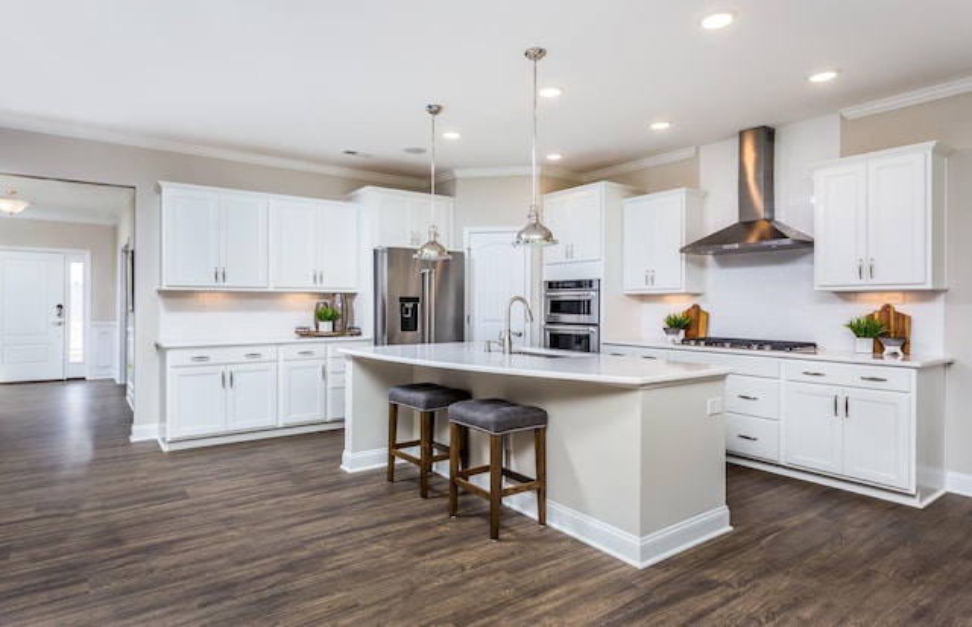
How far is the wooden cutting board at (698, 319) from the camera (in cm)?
544.1
